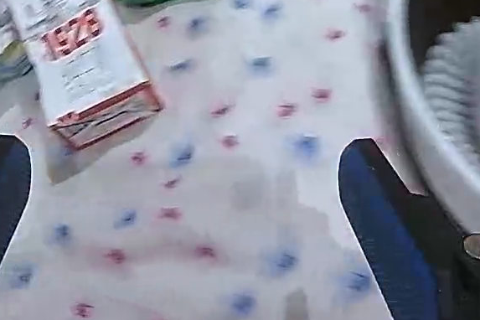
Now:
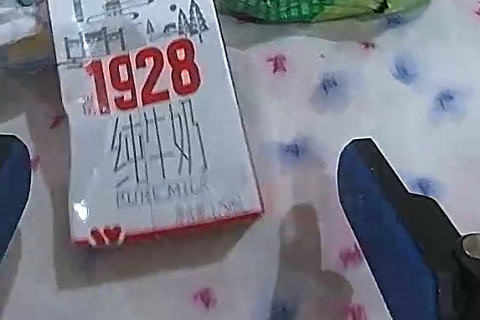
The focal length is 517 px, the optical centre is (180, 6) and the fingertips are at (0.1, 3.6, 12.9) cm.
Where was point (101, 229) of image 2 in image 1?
[63, 116]
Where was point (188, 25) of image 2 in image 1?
[90, 1]
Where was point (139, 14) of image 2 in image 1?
[63, 4]
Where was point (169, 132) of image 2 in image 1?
[91, 58]
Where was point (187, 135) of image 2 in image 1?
[100, 56]
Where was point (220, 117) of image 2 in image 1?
[117, 42]
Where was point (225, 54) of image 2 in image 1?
[117, 13]
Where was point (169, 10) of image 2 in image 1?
out of view
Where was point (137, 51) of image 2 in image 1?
[66, 23]
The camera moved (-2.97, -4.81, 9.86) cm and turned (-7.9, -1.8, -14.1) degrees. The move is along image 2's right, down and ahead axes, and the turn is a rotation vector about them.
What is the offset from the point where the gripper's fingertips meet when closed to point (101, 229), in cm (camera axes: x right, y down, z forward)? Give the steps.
In image 1: (63, 116)
Lens distortion: noticeable, but triangulation still works here
With the camera's turn undone = (63, 116) rotated by (7.9, 1.8, 14.1) degrees = (67, 14)
Parallax in y = 14 - 229 = -215 px
Pixels from centre = 14 - 6 = 8 px
Depth = (focal length × move down - pixels from centre × move ahead) / parallax = (517 × (-4.81) - 8 × 9.86) / (-215) = (-2486.77 - 78.88) / (-215) = -2565.65 / (-215) = 11.9 cm
Right of the camera ≈ -2.0 cm
Down from the camera ≈ 5.6 cm
Offset = (right, down, depth) - fingertips = (-2.0, 5.6, 11.9) - (0.1, 3.6, 12.9) = (-2.1, 2.0, -1.0) cm
Would closing now pinch that exact spot? maybe
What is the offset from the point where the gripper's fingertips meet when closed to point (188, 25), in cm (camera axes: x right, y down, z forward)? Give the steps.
In image 1: (90, 1)
Lens distortion: small
With the camera's turn undone = (90, 1) rotated by (7.9, 1.8, 14.1) degrees = (118, -90)
Parallax in y = -90 - 25 = -115 px
Pixels from centre = -90 - 6 = -96 px
Depth = (focal length × move down - pixels from centre × move ahead) / parallax = (517 × (-4.81) - (-96) × 9.86) / (-115) = (-2486.77 - (-946.56)) / (-115) = -1540.21 / (-115) = 13.4 cm
Right of the camera = (x - centre x) × depth / focal length = (188 - 180) × 13.4 / 517 = 0.2 cm
Down from the camera = (y - centre y) × depth / focal length = (25 - 6) × 13.4 / 517 = 0.5 cm
Offset = (right, down, depth) - fingertips = (0.2, 0.5, 13.4) - (0.1, 3.6, 12.9) = (0.1, -3.1, 0.5) cm
Would closing now pinch that exact spot? no
